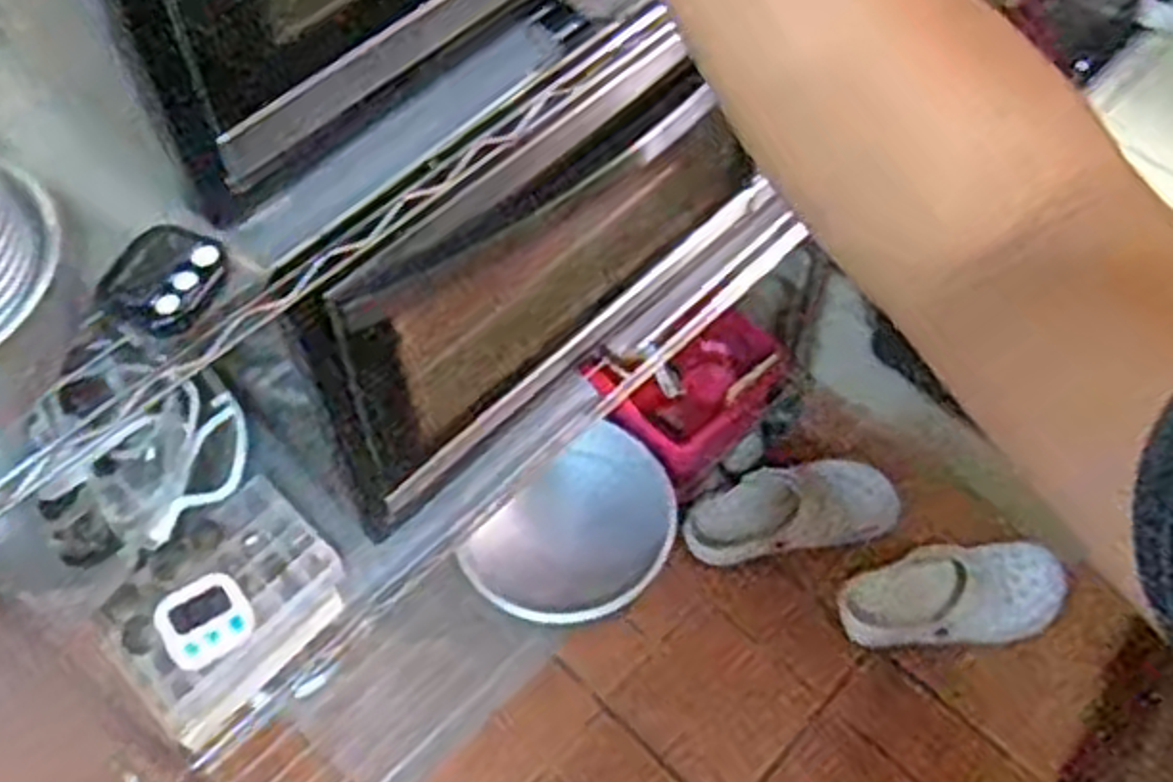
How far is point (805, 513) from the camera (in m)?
1.530
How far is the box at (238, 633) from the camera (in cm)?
94.4
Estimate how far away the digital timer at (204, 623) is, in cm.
89.9
